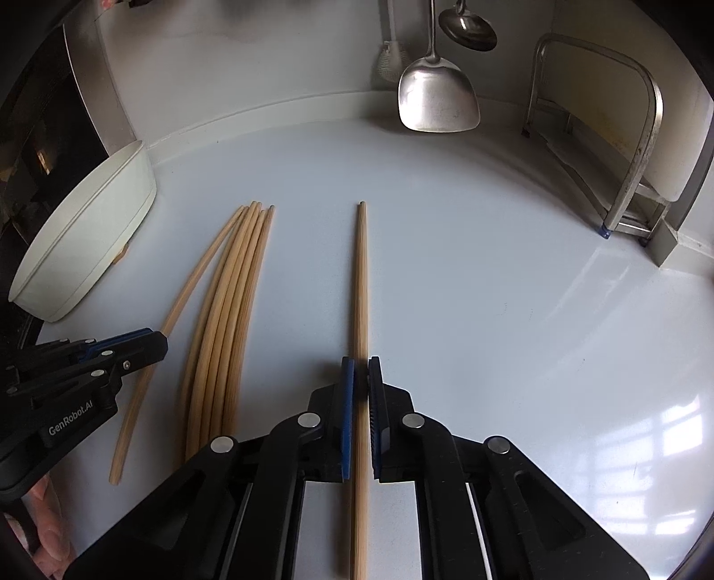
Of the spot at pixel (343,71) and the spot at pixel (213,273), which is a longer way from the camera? The spot at pixel (343,71)
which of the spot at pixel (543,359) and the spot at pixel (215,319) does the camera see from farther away The spot at pixel (215,319)
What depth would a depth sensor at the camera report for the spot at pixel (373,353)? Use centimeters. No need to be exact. 14 cm
